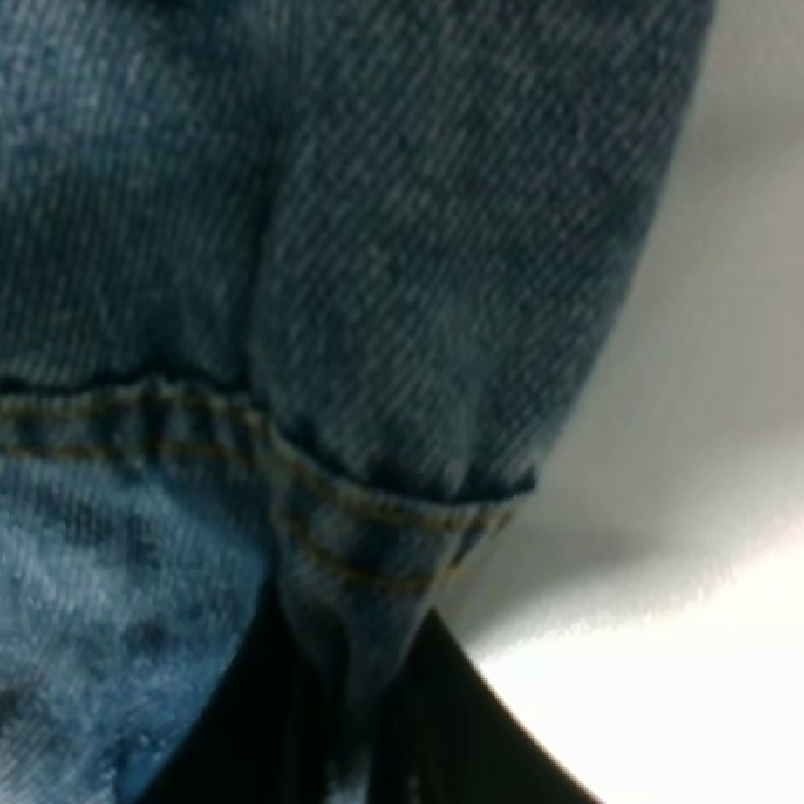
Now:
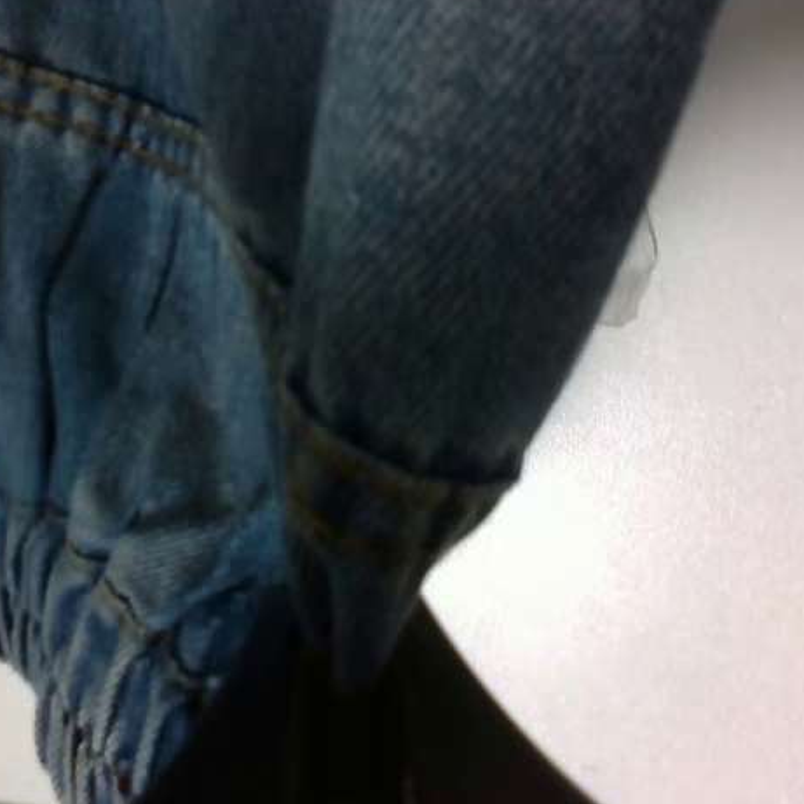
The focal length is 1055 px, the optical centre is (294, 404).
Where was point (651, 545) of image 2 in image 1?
out of view
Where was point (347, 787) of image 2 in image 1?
moved
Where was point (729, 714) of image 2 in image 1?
out of view
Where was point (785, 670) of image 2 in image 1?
out of view
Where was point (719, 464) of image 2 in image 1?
out of view
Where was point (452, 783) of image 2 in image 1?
on the gripper
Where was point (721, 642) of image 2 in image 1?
out of view
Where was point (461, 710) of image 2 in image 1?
on the gripper
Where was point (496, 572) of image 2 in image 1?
out of view
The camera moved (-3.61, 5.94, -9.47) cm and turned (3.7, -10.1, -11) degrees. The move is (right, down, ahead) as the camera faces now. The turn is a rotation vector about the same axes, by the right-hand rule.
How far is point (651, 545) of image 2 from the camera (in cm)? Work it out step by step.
In image 1: out of view, so can't triangulate
Estimated depth ≈ 21.4 cm
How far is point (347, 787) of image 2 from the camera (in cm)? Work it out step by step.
In image 1: it moved, so can't triangulate
Estimated depth ≈ 10.5 cm
